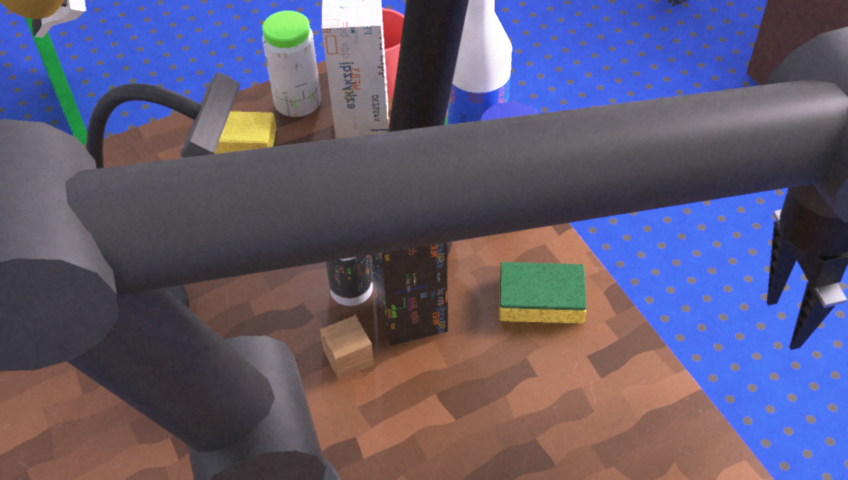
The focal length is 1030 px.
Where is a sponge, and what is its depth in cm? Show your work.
Position in the image: (542, 292)
Edge pixels: (500, 291), (585, 293)
Size in pixels = sqrt((585 - 500)^2 + (293 - 291)^2) = 85 px
Real size ≈ 9.7 cm
Depth = focal length * real size / size in pixels = 1030 * 9.7 / 85 = 117.5 cm
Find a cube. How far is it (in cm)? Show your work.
Position in the image: (347, 347)
Edge pixels: (337, 322), (357, 371)
Size in pixels = sqrt((357 - 337)^2 + (371 - 322)^2) = 53 px
Real size ≈ 5.9 cm
Depth = focal length * real size / size in pixels = 1030 * 5.9 / 53 = 114.7 cm
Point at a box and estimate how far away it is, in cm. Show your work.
Position in the image: (355, 66)
Edge pixels: (327, 69), (384, 65)
Size in pixels = sqrt((384 - 327)^2 + (69 - 65)^2) = 57 px
Real size ≈ 7.1 cm
Depth = focal length * real size / size in pixels = 1030 * 7.1 / 57 = 128.3 cm
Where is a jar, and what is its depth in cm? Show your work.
Position in the image: (291, 63)
Edge pixels: (282, 11), (301, 115)
Size in pixels = sqrt((301 - 282)^2 + (115 - 11)^2) = 106 px
Real size ≈ 14.3 cm
Depth = focal length * real size / size in pixels = 1030 * 14.3 / 106 = 139.0 cm
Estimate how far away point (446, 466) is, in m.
1.082
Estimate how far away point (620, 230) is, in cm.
237.4
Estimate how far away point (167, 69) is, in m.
2.759
